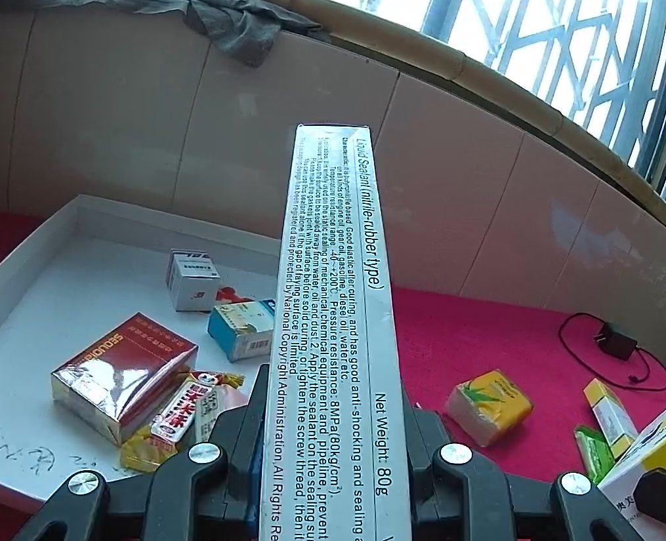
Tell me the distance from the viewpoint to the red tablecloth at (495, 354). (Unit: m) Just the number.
0.434

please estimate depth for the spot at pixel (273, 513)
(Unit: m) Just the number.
0.063

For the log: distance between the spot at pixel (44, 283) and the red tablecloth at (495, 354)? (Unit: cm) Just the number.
46.0

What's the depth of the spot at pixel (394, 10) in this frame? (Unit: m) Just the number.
0.555

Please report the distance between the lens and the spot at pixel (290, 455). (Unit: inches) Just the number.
2.8

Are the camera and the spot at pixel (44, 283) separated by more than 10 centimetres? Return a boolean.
true

